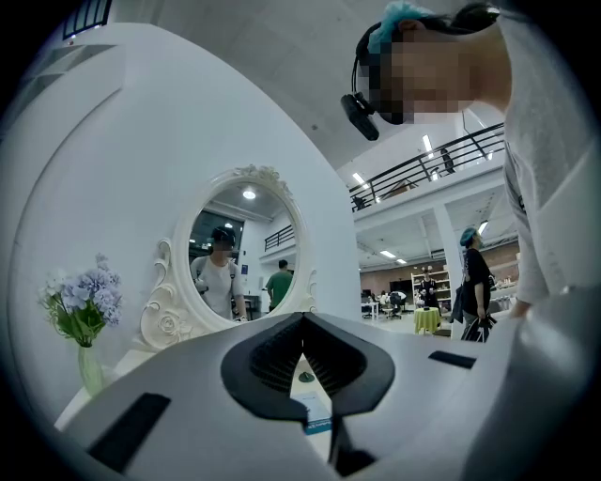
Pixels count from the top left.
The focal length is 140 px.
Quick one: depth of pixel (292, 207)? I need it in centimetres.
Depth: 67 centimetres.

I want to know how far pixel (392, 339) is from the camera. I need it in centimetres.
Its depth is about 6 centimetres.

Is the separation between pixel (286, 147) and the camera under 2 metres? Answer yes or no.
yes

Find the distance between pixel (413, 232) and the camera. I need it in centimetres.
I'd estimate 314 centimetres.

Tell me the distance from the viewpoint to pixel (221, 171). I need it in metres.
0.48 metres.

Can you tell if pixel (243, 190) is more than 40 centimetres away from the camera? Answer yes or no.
yes

